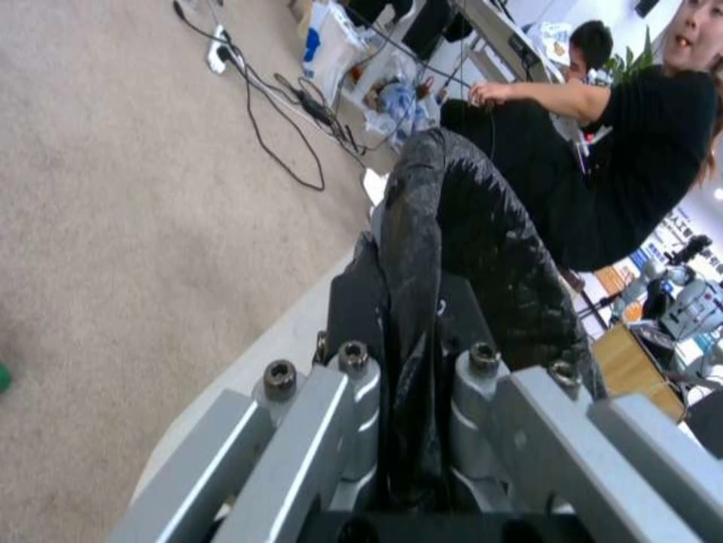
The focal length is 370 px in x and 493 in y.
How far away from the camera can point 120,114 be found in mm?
756

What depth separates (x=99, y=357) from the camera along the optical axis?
495 millimetres

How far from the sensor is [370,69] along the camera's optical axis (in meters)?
2.196

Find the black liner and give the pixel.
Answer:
(411,317)

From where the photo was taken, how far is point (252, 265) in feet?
2.681

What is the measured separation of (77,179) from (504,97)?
114.9cm

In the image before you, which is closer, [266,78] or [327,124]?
[266,78]

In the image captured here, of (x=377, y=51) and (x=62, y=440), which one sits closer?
(x=62, y=440)

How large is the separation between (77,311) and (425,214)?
575 mm

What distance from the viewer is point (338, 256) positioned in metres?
1.127

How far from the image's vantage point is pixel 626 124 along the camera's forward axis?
41.52 inches

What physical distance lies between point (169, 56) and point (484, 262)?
3.561 feet

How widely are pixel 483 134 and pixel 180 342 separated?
1.013m

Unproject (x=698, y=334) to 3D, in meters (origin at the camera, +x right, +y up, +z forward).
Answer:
(1.876, -0.270, 2.033)

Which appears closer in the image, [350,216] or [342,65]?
[350,216]

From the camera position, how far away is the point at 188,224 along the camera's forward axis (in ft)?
2.421

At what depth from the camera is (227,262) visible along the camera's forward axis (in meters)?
0.765

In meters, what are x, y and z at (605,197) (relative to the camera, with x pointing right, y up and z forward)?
(0.731, 0.163, 1.095)
